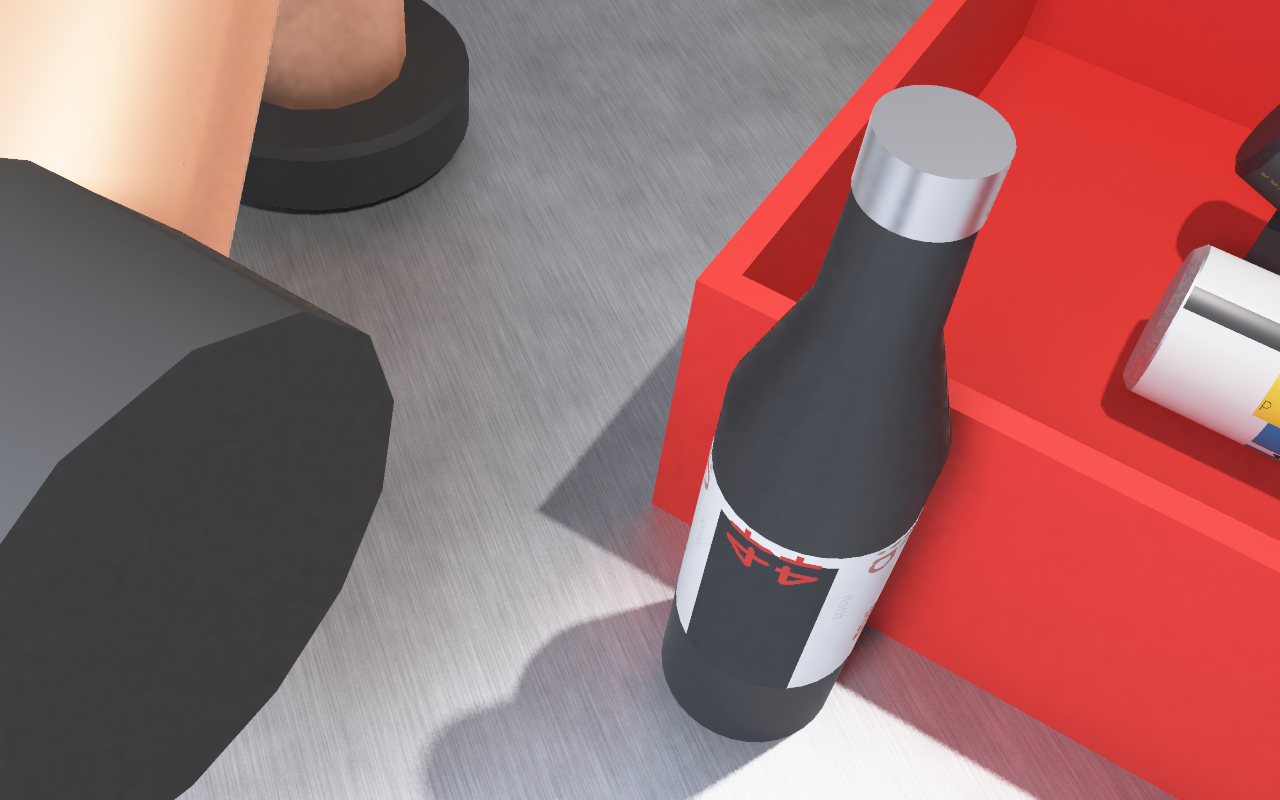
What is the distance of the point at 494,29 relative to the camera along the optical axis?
64.6 cm

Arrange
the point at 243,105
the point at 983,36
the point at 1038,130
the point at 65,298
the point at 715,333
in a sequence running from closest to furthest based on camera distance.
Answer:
the point at 65,298
the point at 243,105
the point at 715,333
the point at 983,36
the point at 1038,130

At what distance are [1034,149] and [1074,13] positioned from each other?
9.8 centimetres

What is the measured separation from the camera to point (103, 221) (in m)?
0.20

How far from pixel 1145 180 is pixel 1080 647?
317 mm

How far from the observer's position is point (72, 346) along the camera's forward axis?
17.0 centimetres

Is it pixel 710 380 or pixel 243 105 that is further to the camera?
pixel 710 380

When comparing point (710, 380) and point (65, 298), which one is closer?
point (65, 298)

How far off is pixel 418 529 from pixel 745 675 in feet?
0.46

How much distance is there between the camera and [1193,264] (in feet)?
1.59

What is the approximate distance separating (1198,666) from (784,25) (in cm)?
42.8

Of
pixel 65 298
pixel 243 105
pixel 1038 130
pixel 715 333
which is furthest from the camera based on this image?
pixel 1038 130

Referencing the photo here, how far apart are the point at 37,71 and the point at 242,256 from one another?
0.32 metres

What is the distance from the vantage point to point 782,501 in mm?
310

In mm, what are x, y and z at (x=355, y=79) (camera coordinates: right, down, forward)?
(-123, -138, 533)

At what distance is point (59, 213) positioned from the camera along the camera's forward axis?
194 mm

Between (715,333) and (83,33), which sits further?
(715,333)

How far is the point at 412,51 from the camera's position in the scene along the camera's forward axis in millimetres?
569

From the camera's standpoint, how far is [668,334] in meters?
0.52

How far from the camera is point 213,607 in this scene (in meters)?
0.21

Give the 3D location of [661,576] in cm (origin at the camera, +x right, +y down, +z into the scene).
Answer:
(0.8, 6.4, 44.7)

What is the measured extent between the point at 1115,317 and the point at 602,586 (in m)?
0.27

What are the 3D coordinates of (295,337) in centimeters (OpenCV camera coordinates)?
(-5.4, -1.0, 19.4)
